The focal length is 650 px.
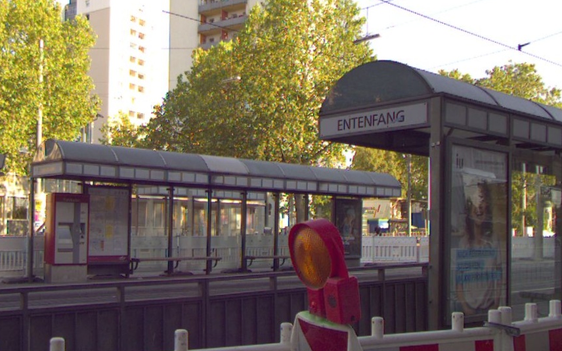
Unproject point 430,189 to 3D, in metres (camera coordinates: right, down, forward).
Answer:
(1.49, 0.15, 6.95)

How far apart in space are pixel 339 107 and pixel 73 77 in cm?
3522

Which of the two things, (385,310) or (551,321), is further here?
(551,321)

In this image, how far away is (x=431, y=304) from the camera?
6.82 metres

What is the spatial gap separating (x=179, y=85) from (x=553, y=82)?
40.5m

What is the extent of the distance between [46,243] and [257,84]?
30.9 m

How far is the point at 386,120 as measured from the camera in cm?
738

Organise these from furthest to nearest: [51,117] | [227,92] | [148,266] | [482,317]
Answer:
[227,92], [51,117], [148,266], [482,317]

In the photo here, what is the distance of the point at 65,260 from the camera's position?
1400 cm

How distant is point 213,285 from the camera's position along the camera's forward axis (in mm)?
14819

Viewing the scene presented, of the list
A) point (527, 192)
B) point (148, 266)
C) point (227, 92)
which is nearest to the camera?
point (527, 192)

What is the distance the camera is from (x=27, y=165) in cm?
1397

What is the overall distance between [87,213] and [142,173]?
1.86m

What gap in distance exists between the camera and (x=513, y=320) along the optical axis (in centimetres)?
964

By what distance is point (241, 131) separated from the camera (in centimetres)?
5046

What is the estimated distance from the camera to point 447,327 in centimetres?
703

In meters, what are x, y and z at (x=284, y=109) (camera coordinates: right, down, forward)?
(0.11, -4.16, 43.55)

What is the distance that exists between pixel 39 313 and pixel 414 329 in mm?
5775

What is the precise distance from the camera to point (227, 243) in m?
18.7

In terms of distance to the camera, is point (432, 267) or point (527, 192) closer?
point (432, 267)

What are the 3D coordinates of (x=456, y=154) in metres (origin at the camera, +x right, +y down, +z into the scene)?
(1.80, -0.20, 7.18)

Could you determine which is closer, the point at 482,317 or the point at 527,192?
the point at 482,317

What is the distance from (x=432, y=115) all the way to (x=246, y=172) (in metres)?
10.00
